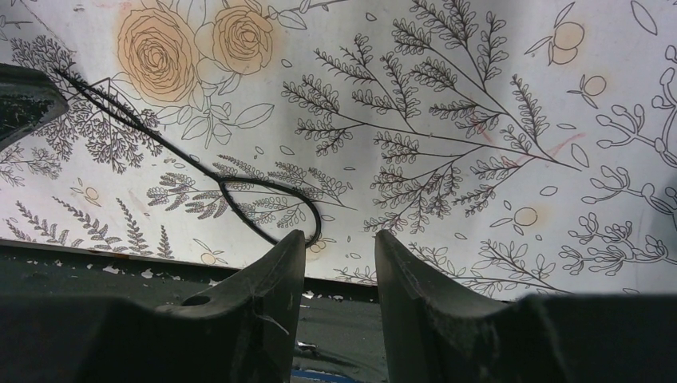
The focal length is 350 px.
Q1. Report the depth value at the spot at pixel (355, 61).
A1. about 0.135 m

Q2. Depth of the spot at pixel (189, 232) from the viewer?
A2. about 0.185 m

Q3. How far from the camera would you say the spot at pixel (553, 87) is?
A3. about 0.124 m

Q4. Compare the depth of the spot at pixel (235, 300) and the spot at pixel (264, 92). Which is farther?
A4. the spot at pixel (264, 92)

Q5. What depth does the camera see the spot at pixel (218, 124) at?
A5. about 0.157 m

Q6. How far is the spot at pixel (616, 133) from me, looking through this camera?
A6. about 0.126 m

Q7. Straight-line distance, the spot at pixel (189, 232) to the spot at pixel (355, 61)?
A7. about 0.124 m

